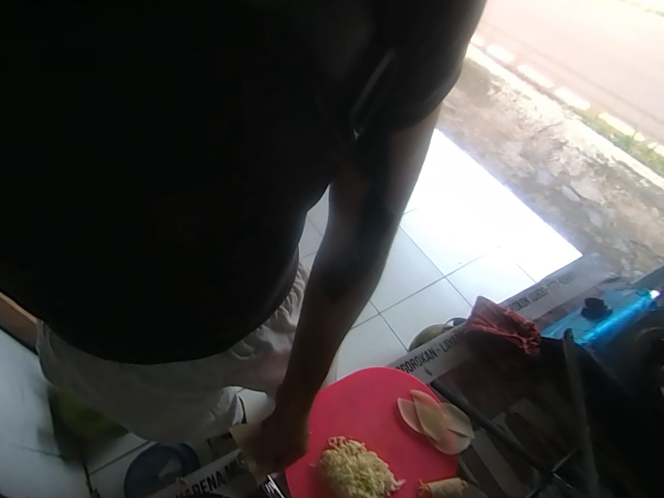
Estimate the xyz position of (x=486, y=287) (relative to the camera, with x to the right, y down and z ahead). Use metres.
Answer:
(0.762, 0.195, 1.761)

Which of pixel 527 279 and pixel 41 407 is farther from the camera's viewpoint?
pixel 527 279

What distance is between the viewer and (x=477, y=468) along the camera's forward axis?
585mm

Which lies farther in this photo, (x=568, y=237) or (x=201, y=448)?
(x=568, y=237)

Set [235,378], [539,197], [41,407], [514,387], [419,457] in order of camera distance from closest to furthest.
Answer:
1. [235,378]
2. [419,457]
3. [514,387]
4. [41,407]
5. [539,197]

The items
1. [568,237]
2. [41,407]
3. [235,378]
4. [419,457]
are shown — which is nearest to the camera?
[235,378]

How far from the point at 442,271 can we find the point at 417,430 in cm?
126.2

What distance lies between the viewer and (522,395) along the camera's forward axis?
661 mm

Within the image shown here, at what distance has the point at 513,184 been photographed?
245.0 cm

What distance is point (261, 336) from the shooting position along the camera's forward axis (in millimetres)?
473

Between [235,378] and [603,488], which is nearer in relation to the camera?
[235,378]

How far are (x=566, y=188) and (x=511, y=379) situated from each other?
2.307m

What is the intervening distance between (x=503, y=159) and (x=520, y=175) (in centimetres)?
19.0

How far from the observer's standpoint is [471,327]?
0.728 meters

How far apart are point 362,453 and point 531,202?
222.1 centimetres

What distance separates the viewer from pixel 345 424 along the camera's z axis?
600 mm

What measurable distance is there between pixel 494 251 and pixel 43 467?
2.049 m

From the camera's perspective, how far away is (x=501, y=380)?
67.5 cm

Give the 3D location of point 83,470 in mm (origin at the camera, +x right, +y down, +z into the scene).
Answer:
(-746, 664, 997)

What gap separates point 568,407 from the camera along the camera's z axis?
630 millimetres

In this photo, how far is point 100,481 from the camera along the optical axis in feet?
3.258

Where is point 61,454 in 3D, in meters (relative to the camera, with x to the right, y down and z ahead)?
(-0.783, 0.597, 0.964)

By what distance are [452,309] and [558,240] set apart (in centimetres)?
85.3
